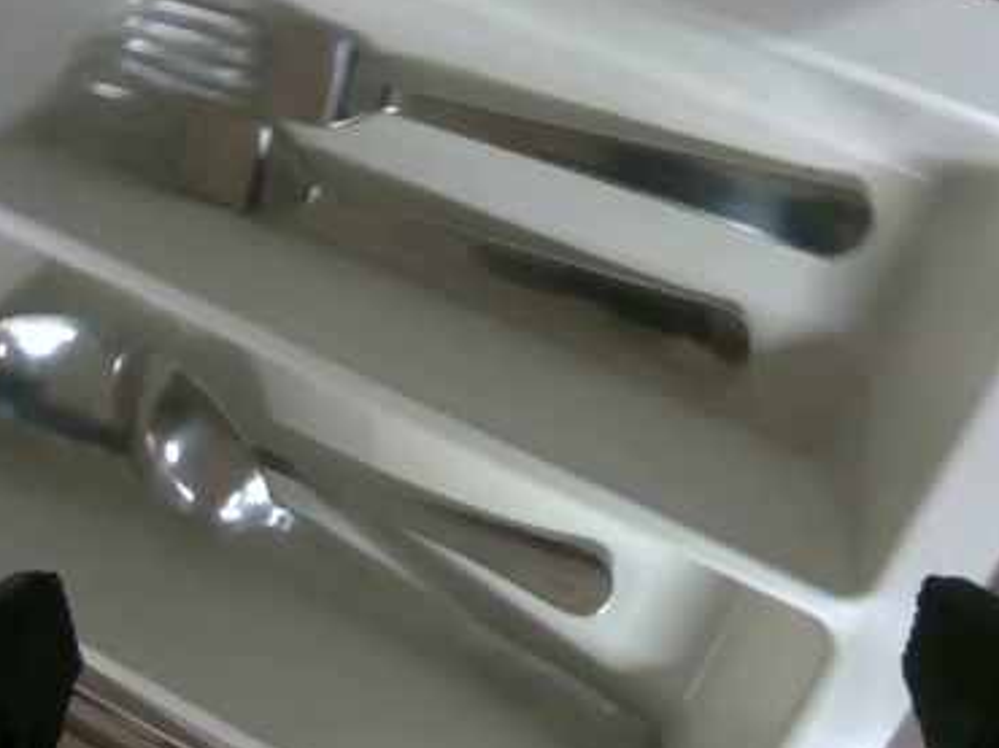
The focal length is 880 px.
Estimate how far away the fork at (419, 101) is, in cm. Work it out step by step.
True size ≈ 20.5 cm
Opposite edges: (120, 30), (871, 209)
Apparent size = √((871 - 120)² + (209 - 30)²) = 772 px
Depth = focal length · true size / apparent size = 880 · 20.5 / 772 = 23.4 cm
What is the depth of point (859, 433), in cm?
20.5
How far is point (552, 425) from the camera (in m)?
0.206
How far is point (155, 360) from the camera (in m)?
0.261
